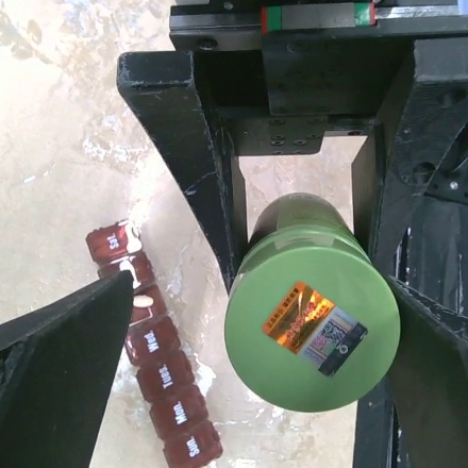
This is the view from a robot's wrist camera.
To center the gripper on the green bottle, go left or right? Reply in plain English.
Pretty sure it's right.

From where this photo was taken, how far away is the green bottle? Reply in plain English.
Maybe 11.6 cm.

